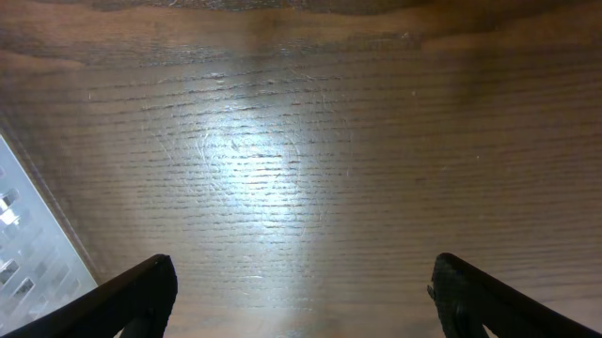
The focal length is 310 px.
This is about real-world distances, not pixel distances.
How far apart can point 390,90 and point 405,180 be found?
0.047 metres

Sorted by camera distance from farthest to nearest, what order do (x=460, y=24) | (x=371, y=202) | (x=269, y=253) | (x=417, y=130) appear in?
(x=269, y=253) > (x=371, y=202) > (x=417, y=130) > (x=460, y=24)

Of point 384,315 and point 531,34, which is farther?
point 384,315

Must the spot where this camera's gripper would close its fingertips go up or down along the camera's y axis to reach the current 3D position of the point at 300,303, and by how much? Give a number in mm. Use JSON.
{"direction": "down", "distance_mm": 58}

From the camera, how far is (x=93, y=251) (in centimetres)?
18.6

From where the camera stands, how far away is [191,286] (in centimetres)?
20.1

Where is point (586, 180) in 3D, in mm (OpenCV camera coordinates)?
(140, 6, 146)

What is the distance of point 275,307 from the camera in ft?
0.690

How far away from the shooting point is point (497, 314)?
6.5cm

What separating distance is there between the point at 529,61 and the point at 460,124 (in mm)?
33

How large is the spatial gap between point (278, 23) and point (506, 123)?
4.16 inches

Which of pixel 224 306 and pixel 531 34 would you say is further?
pixel 224 306

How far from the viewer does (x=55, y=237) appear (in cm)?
16.8

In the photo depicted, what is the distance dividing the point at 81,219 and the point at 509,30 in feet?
0.740

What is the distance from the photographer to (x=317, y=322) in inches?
8.59

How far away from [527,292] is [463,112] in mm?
142

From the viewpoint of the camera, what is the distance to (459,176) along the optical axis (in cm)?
14.7

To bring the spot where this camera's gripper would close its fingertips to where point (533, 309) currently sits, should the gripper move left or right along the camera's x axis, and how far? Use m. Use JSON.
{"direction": "right", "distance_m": 0.047}

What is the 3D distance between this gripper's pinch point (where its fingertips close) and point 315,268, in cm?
9.7

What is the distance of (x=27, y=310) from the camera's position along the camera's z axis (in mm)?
149

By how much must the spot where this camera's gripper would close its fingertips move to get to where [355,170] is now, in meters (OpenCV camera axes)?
(0.028, -0.034, 0.053)

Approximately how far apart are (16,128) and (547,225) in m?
0.272

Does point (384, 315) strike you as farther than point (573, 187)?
Yes

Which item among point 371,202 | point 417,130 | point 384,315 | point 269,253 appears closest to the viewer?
point 417,130

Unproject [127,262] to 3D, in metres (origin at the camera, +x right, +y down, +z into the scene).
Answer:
(-0.108, 0.060, 0.191)

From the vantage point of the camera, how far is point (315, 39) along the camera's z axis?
11.7 cm

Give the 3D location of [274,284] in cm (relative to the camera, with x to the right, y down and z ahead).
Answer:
(-1.5, 7.5, 19.6)
